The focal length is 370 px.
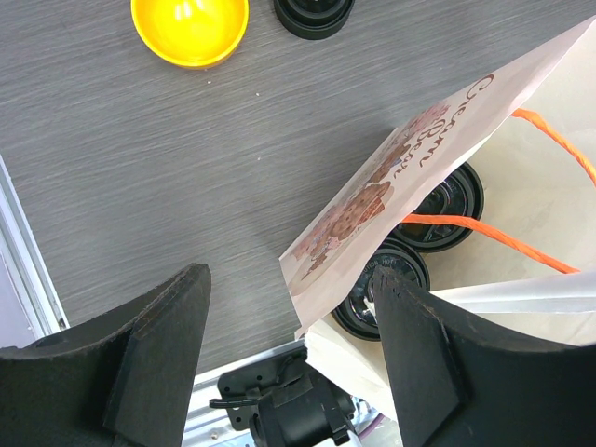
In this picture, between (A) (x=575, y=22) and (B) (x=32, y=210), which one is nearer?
(B) (x=32, y=210)

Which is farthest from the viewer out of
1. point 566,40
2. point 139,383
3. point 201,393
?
point 201,393

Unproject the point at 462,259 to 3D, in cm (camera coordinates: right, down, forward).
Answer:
(15.2, 3.1, 33.9)

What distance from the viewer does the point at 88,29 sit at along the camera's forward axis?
398 millimetres

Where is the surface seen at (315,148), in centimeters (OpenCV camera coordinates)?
(1.9, -8.9, 42.6)

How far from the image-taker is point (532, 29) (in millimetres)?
437

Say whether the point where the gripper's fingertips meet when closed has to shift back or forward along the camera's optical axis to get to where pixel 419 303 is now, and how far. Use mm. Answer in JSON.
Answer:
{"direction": "back", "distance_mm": 52}

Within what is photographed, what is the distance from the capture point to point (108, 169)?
1.342 feet

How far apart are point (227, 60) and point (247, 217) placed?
180 mm

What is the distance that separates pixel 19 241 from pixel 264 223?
0.915ft

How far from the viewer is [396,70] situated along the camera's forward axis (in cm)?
42.7

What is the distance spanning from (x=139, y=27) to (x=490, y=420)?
0.41m

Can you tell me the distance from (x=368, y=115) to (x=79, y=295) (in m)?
0.39

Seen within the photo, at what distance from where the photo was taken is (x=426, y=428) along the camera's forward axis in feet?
0.30

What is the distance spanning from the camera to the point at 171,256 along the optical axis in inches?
16.56

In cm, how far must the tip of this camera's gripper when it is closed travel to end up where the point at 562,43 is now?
16.3

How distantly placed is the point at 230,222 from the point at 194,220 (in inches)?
1.63

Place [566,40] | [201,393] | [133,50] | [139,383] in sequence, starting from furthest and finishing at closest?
[201,393]
[133,50]
[566,40]
[139,383]

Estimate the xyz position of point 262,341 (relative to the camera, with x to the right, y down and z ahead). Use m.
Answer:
(-0.044, 0.138, 0.435)

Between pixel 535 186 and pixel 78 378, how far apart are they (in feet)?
1.11

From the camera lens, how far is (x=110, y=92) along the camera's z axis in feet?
1.33

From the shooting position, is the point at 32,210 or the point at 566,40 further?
the point at 32,210

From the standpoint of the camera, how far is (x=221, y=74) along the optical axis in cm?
41.2

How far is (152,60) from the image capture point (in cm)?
40.5

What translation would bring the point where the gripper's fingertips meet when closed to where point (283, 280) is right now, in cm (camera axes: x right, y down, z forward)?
(-1.5, 4.7, 28.4)

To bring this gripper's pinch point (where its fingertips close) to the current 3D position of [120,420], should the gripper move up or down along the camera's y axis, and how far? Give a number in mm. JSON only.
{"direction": "down", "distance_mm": 21}
